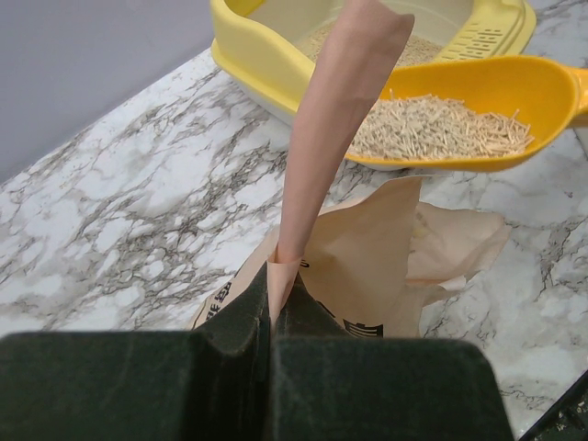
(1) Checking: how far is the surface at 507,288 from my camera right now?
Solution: around 13.3 in
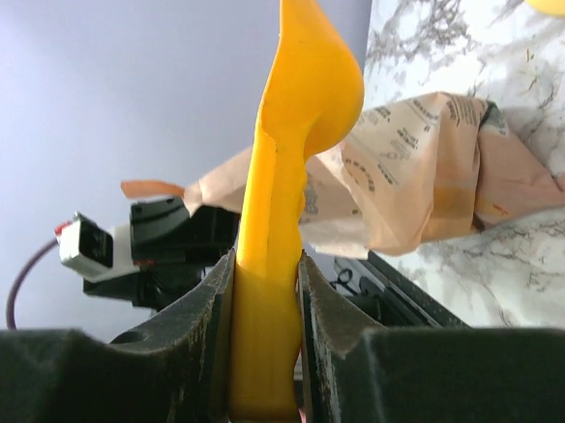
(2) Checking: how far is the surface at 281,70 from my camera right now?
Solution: around 6.4 in
